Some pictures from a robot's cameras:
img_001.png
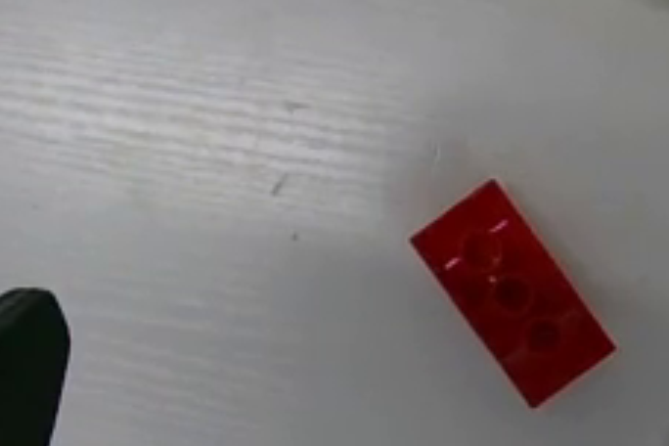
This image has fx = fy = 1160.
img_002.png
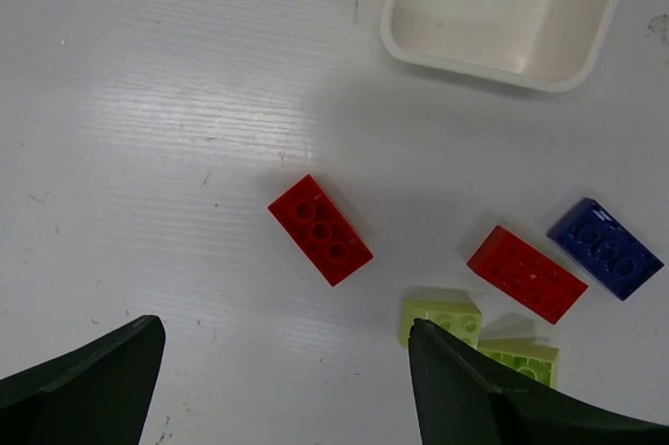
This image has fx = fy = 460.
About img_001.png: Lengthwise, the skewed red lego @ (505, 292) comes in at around 63 mm.
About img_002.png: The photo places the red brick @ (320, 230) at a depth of 274 mm.
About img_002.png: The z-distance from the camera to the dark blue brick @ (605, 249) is 277 mm.
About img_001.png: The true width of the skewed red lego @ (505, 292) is 32 mm.
